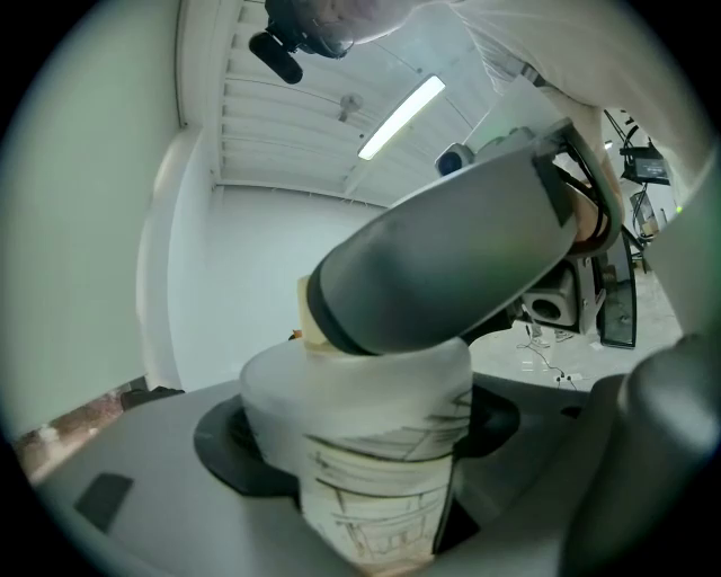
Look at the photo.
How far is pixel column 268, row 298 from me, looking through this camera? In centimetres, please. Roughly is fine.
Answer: The depth is 189cm.
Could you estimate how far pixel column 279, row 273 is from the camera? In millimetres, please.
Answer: Approximately 2014mm.
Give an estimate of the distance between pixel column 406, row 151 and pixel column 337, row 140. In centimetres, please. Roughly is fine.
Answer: Estimated: 98cm.
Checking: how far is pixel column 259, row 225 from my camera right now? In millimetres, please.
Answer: It's roughly 1958mm from the lens.
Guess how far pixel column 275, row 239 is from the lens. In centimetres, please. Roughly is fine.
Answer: I'd estimate 205cm.
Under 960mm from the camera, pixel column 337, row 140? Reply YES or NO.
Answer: NO
